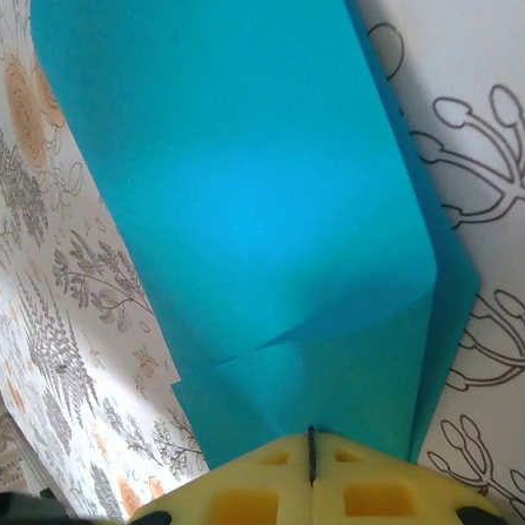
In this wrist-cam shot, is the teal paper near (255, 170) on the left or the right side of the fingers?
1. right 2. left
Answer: 2
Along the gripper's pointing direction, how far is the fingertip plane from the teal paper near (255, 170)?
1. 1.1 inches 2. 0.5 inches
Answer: 2
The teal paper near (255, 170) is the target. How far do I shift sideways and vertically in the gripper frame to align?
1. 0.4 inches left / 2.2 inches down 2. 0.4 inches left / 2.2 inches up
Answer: 2
